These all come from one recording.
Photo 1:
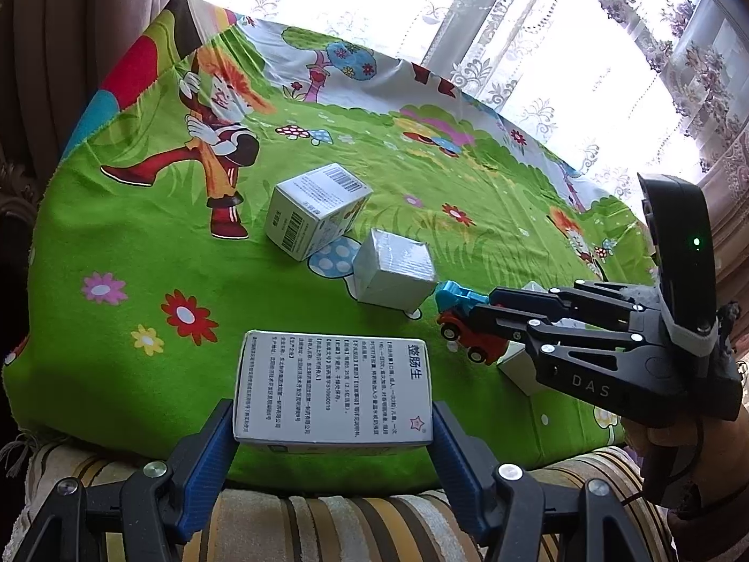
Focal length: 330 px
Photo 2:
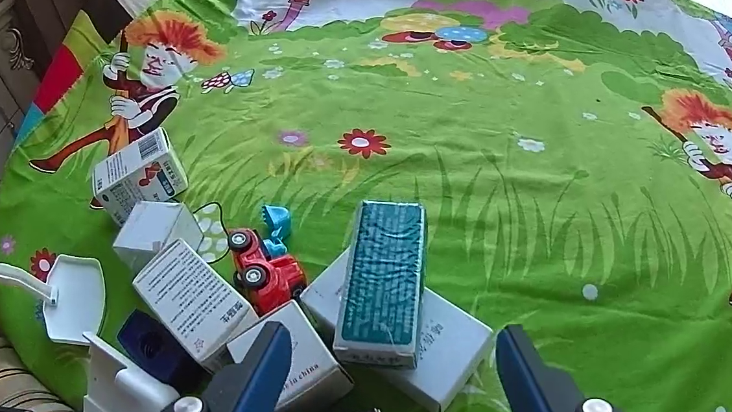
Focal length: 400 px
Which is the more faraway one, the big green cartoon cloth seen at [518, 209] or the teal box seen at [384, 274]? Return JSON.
{"value": "big green cartoon cloth"}
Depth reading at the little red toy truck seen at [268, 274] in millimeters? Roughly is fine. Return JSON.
{"value_mm": 197}
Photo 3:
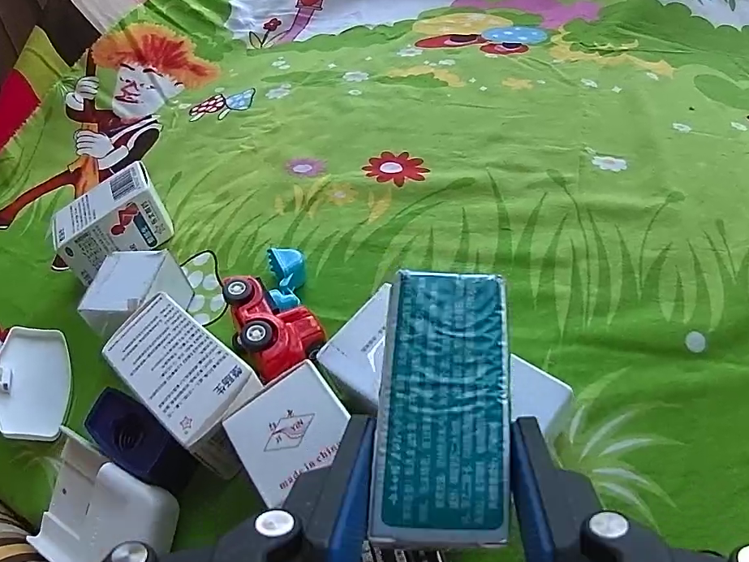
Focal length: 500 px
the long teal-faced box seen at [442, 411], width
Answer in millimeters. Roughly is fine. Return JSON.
{"value_mm": 31}
